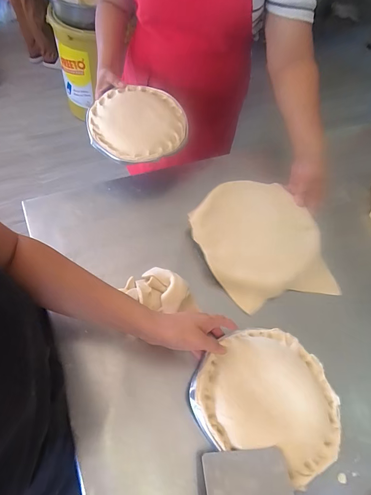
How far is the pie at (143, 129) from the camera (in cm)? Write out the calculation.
Edges: (86, 124), (188, 124)
Physical size ≈ 19.9 cm
Size in the image = 188 - 86 = 102 px
Focal length ≈ 300 px
Distance = focal length · physical size / size in the image = 300 · 19.9 / 102 = 58.5 cm
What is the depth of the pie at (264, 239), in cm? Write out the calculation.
Edges: (219, 184), (260, 308)
Physical size ≈ 23.5 cm
Size in the image = √((260 - 219)² + (308 - 184)²) = 131 px
Distance = focal length · physical size / size in the image = 300 · 23.5 / 131 = 53.8 cm
